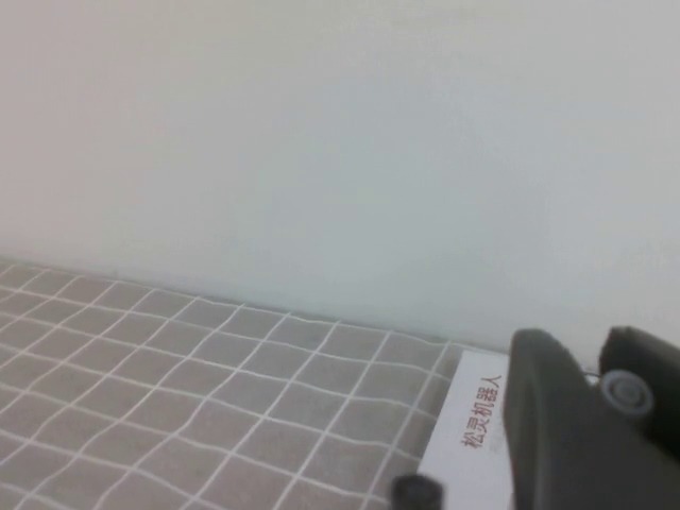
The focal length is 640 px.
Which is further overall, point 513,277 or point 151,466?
point 513,277

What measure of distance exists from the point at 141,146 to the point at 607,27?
368 mm

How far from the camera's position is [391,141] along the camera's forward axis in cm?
45.0

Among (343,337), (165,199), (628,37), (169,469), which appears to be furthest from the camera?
(165,199)

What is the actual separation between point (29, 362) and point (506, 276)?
1.261 ft

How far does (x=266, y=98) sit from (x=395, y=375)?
0.735ft

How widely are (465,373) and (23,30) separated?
0.45 metres

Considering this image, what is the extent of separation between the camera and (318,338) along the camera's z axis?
51.1 cm

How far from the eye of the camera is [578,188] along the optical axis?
412mm

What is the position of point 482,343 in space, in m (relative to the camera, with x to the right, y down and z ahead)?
(0.116, 0.063, 0.495)

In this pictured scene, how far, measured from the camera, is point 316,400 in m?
0.45

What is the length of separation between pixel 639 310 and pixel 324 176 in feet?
0.78

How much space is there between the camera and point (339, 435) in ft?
1.37

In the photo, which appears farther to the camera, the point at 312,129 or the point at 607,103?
the point at 312,129

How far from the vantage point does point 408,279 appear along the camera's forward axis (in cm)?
49.9

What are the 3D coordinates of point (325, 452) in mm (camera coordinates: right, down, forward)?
(-4, 120, 405)

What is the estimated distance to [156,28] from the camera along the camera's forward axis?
486 mm

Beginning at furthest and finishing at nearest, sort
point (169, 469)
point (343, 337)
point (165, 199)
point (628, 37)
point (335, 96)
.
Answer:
point (165, 199) → point (343, 337) → point (335, 96) → point (169, 469) → point (628, 37)

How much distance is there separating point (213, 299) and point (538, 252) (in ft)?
0.95

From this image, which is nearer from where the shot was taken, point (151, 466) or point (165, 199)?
point (151, 466)

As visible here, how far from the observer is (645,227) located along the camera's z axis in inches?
16.00

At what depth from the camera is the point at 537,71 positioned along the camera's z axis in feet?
1.27

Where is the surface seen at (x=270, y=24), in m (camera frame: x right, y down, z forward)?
(-0.042, -0.164, 0.446)
